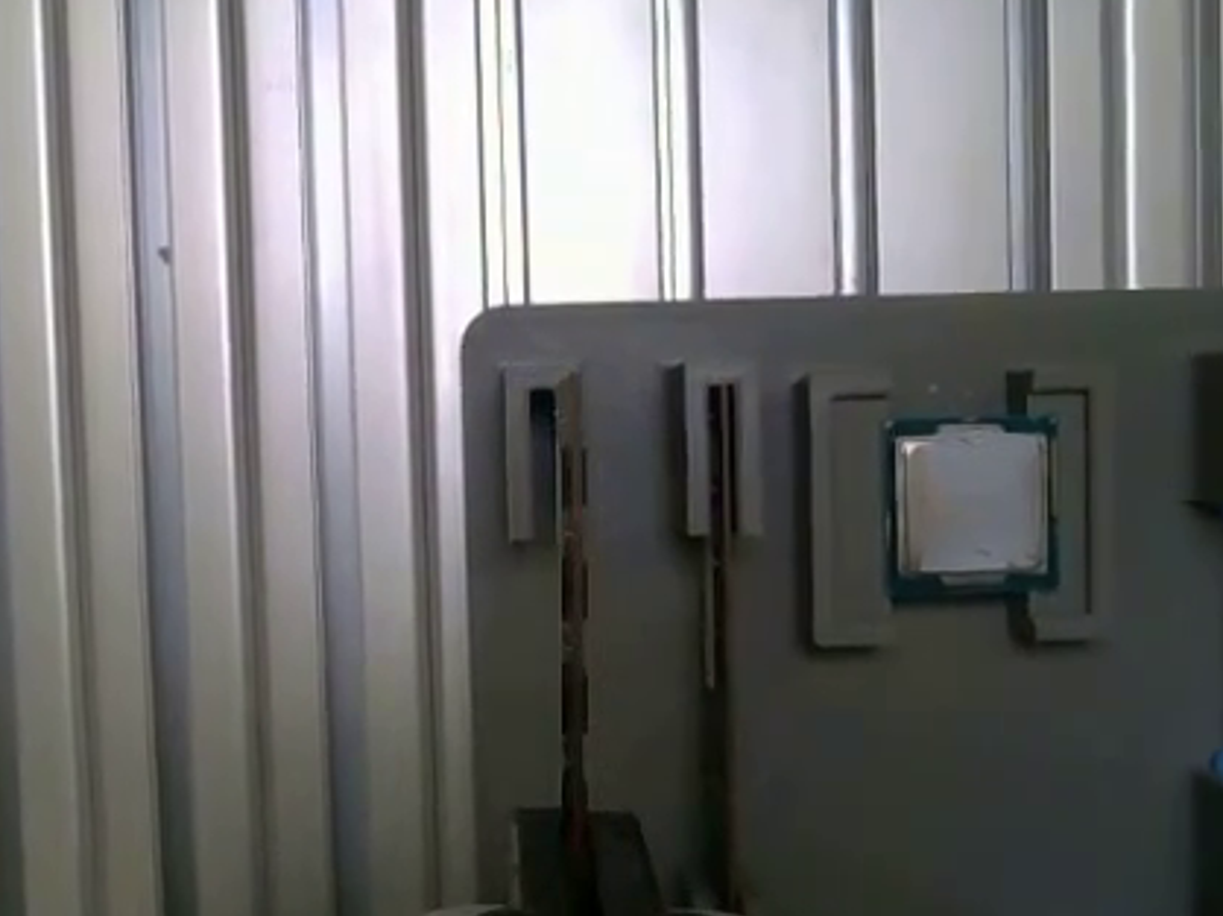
The range from the camera to the square silver processor chip at <972, 478> is 9 inches.
